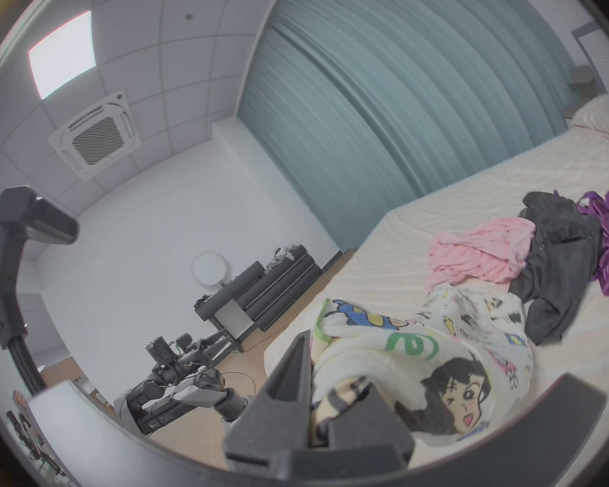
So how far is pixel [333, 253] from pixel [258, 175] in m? Approximately 1.62 m.
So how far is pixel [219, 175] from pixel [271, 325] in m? Approximately 2.33 m.
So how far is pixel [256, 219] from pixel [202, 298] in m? Approximately 1.35 m.
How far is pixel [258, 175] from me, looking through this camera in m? Approximately 2.48 m.
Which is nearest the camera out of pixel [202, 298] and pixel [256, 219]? Pretty sure it's pixel [202, 298].
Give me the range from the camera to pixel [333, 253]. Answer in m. It's 2.75 m away.
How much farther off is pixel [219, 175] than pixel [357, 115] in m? I'd say 1.20 m.
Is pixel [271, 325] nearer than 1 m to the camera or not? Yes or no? no
